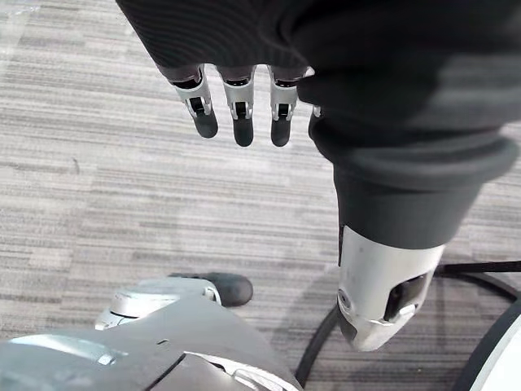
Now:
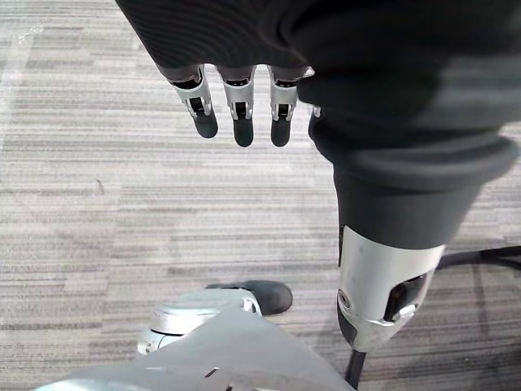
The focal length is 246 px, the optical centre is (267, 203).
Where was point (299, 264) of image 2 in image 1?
[264, 260]
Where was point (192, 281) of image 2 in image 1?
[156, 267]
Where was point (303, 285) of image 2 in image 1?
[265, 281]
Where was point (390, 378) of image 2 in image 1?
[340, 380]
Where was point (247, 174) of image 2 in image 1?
[223, 168]
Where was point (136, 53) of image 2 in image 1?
[128, 38]
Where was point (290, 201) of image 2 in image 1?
[263, 198]
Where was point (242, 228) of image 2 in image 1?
[212, 220]
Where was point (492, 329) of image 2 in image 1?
[448, 343]
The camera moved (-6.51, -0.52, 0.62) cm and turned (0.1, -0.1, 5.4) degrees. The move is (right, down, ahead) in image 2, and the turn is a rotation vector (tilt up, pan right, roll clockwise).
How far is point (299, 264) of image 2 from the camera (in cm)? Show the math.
In image 1: (264, 260)
Lens distortion: small
With the camera's turn undone = (264, 260) rotated by (-0.1, 0.1, -5.4) degrees = (270, 260)
Shift in x = 270 - 299 = -29 px
Pixels from centre = 270 - 267 = 3 px
Depth = (focal length * move right - pixels from centre * move ahead) / shift = (246 * (-6.51) - 3 * 0.62) / (-29) = (-1601.46 - 1.86) / (-29) = -1603.32 / (-29) = 55.3 cm
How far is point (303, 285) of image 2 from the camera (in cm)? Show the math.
In image 1: (265, 281)
Lens distortion: small
With the camera's turn undone = (265, 281) rotated by (-0.1, 0.1, -5.4) degrees = (273, 281)
Shift in x = 273 - 303 = -30 px
Pixels from centre = 273 - 267 = 6 px
Depth = (focal length * move right - pixels from centre * move ahead) / shift = (246 * (-6.51) - 6 * 0.62) / (-30) = (-1601.46 - 3.72) / (-30) = -1605.18 / (-30) = 53.5 cm
